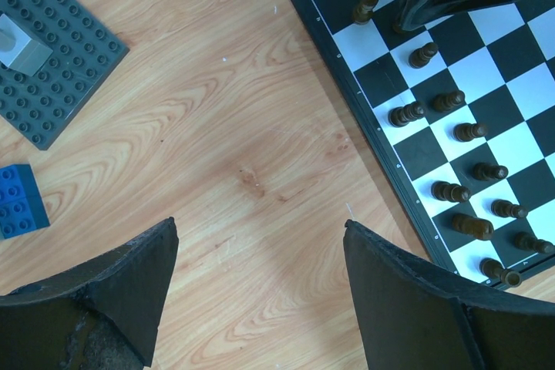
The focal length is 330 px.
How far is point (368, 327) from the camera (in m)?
0.115
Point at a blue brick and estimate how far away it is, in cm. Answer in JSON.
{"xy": [11, 183], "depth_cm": 30.5}
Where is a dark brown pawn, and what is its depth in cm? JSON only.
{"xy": [492, 269], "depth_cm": 27.6}
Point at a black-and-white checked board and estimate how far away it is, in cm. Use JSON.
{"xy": [510, 58], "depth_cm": 27.5}
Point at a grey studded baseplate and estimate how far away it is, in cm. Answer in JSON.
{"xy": [38, 100], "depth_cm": 31.0}
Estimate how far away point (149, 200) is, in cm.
31.9
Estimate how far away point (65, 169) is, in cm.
32.1
